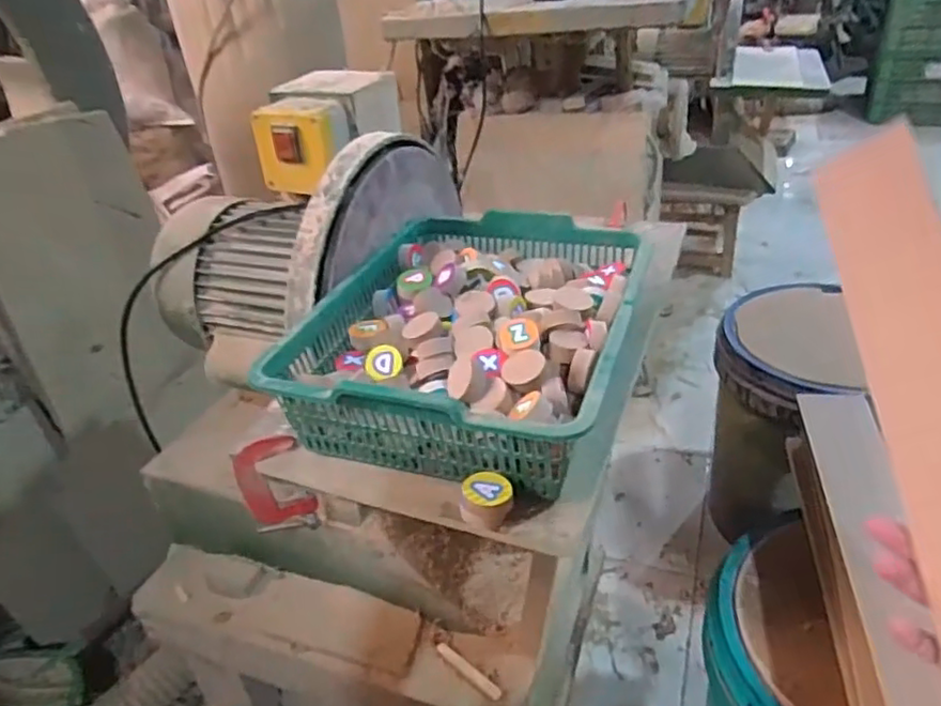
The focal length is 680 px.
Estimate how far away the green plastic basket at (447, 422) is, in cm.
53.4
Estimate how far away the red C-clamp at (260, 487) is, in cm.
52.0
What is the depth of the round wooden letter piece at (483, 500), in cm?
42.5
